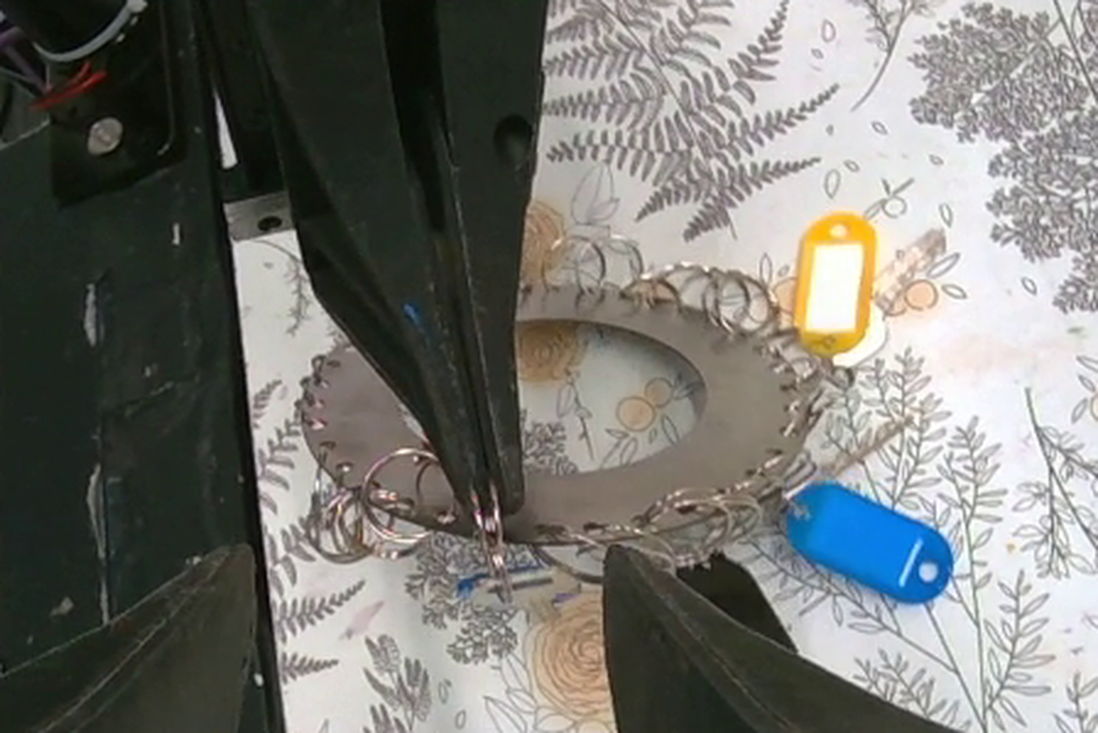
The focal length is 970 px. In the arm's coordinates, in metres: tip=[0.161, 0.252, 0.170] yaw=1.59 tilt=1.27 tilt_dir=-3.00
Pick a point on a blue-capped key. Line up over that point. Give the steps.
Blue-capped key: pixel (844, 533)
Going straight down, the gripper lands at: (625, 692)
Gap right in the picture ≈ 0.066 m
Gap up in the picture ≈ 0.038 m
Picture right, in the arm's axes = (cos(yaw), sin(yaw)) = (cos(1.59), sin(1.59)) = (-0.019, 1.000)
Picture up, in the arm's axes = (-sin(yaw), cos(yaw)) = (-1.000, -0.019)
Move = gap right * picture right + gap up * picture up = 0.066 * (-0.019, 1.000) + 0.038 * (-1.000, -0.019) = (-0.039, 0.065) m
Goal = tip + move = (0.161, 0.252) + (-0.039, 0.065) = (0.122, 0.317) m
Length of the move = sqrt((-0.039)^2 + 0.065^2) = 0.076 m
Already lined up (within 0.02 m)? 0.076 >= 0.02, so no
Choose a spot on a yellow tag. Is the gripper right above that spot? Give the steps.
Yellow tag: pixel (839, 241)
Going straight down, the gripper lands at: (625, 692)
Gap right in the picture ≈ 0.078 m
Gap up in the picture ≈ 0.134 m
Picture right, in the arm's axes = (cos(yaw), sin(yaw)) = (cos(1.59), sin(1.59)) = (-0.019, 1.000)
Picture up, in the arm's axes = (-sin(yaw), cos(yaw)) = (-1.000, -0.019)
Move = gap right * picture right + gap up * picture up = 0.078 * (-0.019, 1.000) + 0.134 * (-1.000, -0.019) = (-0.135, 0.075) m
Goal = tip + move = (0.161, 0.252) + (-0.135, 0.075) = (0.026, 0.327) m
Length of the move = sqrt((-0.135)^2 + 0.075^2) = 0.154 m
Lined up (within 0.02 m)? 0.154 >= 0.02, so no
